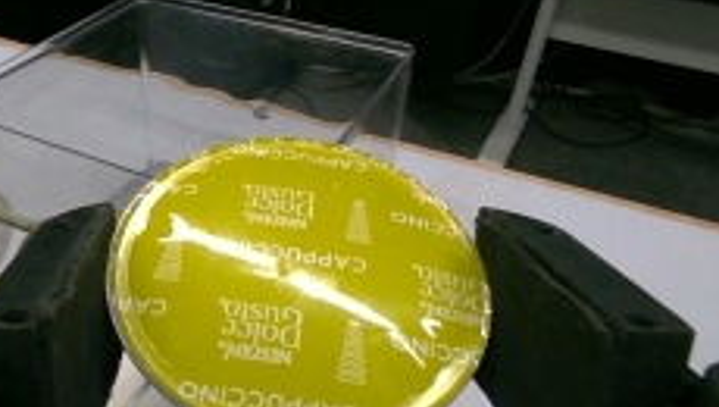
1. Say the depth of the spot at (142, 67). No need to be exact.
Roughly 0.37 metres.
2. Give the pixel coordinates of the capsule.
(298, 286)
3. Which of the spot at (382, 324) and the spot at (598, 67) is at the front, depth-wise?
Closer: the spot at (382, 324)
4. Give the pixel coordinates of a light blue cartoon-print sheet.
I can't tell, because I don't see any light blue cartoon-print sheet.
